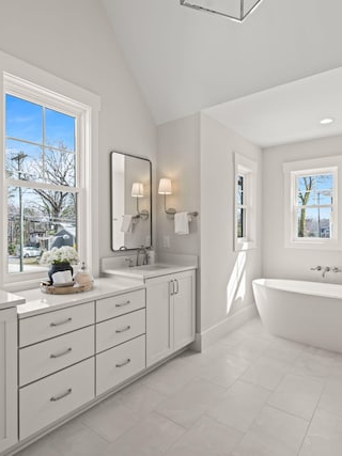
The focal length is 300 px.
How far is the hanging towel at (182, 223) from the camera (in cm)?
320.0
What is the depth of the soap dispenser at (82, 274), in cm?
233.2
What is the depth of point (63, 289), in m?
2.22
